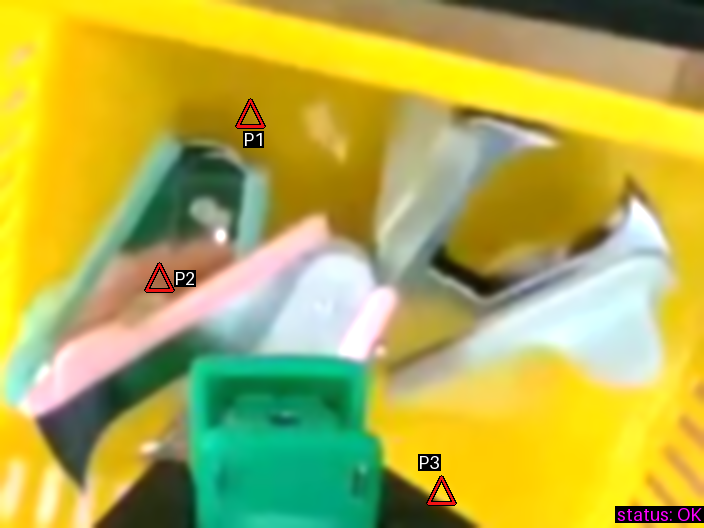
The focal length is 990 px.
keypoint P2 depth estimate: 15 cm
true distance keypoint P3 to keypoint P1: 9 cm
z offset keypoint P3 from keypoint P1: 4 cm
